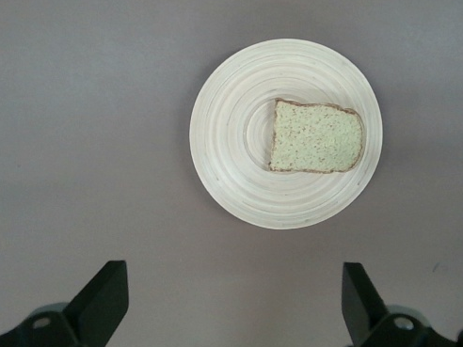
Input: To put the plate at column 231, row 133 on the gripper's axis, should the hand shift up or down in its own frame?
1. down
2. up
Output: 2. up
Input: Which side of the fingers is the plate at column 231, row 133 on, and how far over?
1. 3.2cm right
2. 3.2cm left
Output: 2. 3.2cm left
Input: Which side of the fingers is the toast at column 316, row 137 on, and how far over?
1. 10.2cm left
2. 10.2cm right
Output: 2. 10.2cm right
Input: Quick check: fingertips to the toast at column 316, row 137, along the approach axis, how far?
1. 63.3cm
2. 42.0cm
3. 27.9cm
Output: 2. 42.0cm
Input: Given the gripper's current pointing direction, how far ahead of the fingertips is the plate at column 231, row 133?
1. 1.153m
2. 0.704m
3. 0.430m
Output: 3. 0.430m
